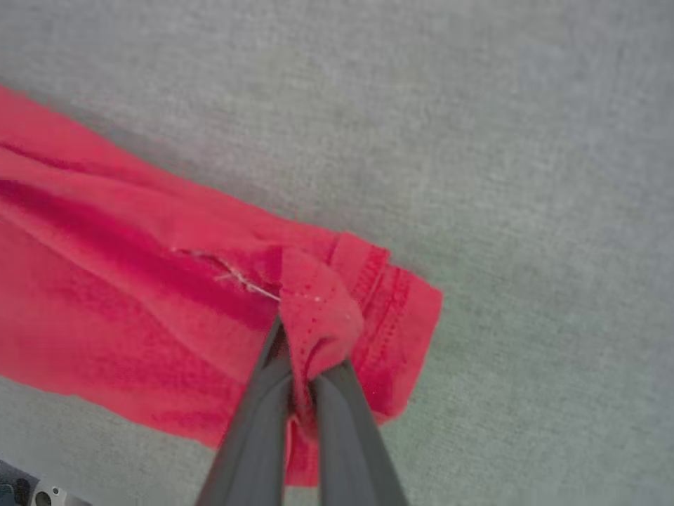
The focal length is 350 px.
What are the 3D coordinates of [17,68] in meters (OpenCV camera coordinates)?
(-0.139, -0.081, 0.131)

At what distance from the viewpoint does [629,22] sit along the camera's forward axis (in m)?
0.137

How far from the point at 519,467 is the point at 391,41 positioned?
0.171m

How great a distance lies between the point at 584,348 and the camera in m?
0.138

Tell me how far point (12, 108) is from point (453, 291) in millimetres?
191

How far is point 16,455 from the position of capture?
15.4cm

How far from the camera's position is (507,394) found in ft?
0.457

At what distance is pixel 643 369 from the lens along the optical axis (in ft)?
0.455

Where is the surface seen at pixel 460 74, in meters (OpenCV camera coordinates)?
(0.045, -0.066, 0.134)

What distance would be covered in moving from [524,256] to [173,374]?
0.470 feet

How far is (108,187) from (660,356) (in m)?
0.216

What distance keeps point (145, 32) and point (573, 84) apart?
0.167 m

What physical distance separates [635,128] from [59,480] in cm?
29.6

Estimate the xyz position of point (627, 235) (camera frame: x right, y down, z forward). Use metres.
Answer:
(0.106, -0.006, 0.137)

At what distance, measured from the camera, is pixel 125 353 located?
13.4 centimetres

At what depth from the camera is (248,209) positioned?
12.9 centimetres

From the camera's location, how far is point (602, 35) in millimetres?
136

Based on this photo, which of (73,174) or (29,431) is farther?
(29,431)

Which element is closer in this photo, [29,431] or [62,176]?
[62,176]

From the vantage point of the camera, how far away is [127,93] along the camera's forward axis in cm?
13.1
